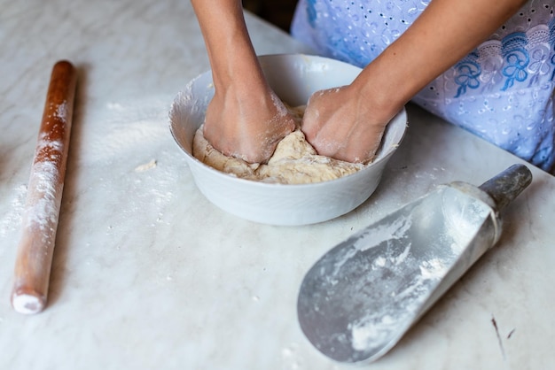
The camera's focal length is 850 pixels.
How much length does the dough have, in millimeters? Roughly is fine. Format: JSON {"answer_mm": 204}
Measure the width of the white ceramic bowl from the image. Measure in millimeters. Roughly is fine. Format: JSON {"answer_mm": 249}
Quick one: is the wooden rolling pin located at 45,193 under 20mm wide? Format: JSON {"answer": false}
How broad is the flour scoop located at 402,267, in millimeters? Roughly is fine. Format: JSON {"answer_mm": 109}
